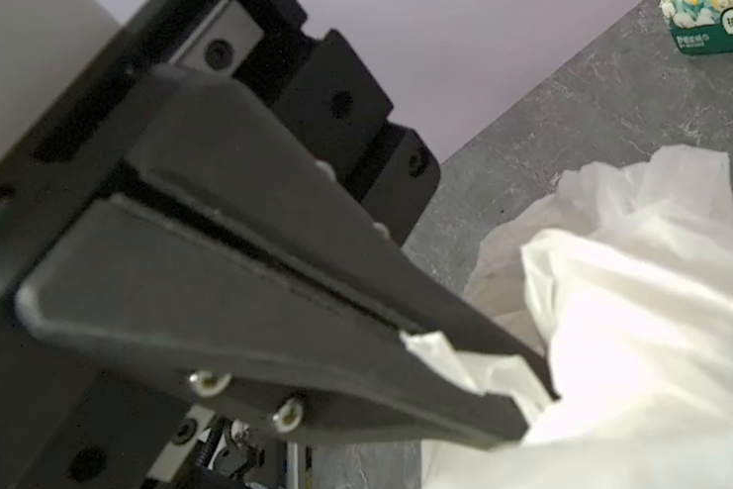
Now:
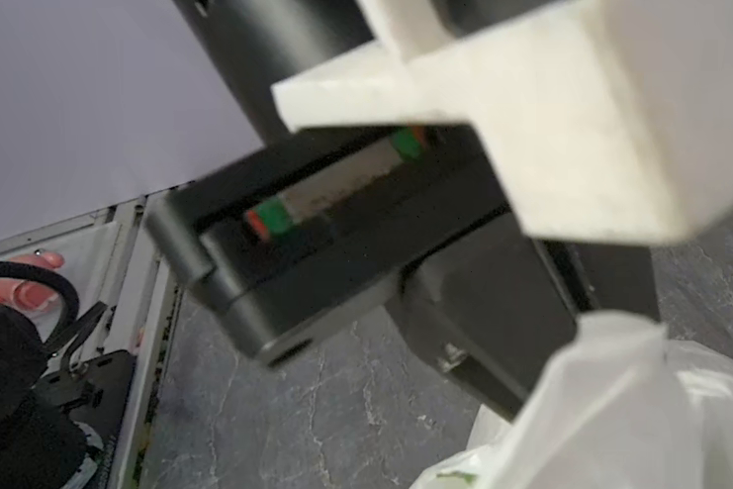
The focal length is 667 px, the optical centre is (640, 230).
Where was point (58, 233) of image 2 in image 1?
hidden
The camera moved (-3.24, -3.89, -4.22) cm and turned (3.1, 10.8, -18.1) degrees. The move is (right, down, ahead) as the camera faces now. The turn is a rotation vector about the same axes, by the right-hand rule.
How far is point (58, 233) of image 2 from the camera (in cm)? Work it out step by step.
In image 1: hidden, so can't triangulate
Depth by eye ≈ 67.0 cm
